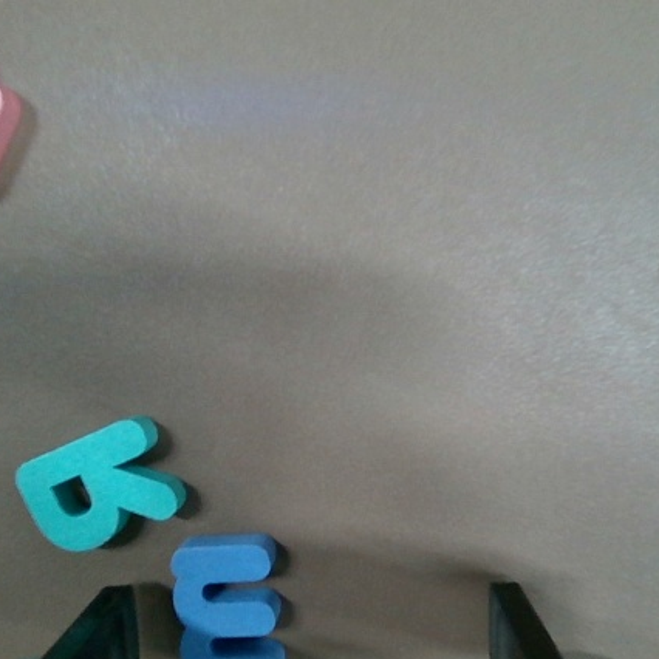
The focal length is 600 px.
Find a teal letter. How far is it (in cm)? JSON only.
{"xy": [96, 484], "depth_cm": 13.9}
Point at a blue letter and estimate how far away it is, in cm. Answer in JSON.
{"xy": [228, 611], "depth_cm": 14.1}
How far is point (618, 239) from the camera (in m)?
0.14
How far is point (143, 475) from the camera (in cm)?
14.0
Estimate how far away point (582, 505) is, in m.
0.14
